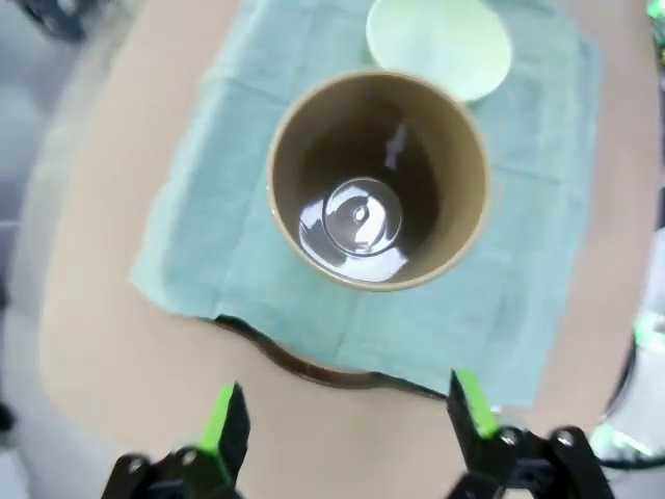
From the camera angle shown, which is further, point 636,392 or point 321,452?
point 636,392

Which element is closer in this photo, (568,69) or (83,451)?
(568,69)

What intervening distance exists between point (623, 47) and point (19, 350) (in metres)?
2.062

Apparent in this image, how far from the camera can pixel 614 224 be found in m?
0.295

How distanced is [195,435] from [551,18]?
530 mm

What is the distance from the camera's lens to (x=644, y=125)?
0.967 ft

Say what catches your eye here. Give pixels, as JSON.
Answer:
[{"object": "tan tumbler", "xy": [379, 177]}]

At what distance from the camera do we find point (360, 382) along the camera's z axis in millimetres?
271

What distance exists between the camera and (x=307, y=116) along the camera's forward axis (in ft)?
0.488

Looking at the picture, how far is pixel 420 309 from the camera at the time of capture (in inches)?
11.57

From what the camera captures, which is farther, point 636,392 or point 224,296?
point 636,392

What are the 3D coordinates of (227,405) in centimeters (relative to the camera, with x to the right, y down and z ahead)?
(-3.5, 4.9, 11.5)

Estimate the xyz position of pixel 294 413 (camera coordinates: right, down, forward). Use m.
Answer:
(-0.032, 0.135, 0.303)

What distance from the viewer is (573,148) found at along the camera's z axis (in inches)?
10.83

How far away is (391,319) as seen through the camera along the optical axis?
0.294 metres

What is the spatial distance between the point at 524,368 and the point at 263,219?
0.858ft

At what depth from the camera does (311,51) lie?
297 mm

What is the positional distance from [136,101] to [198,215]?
14.4cm
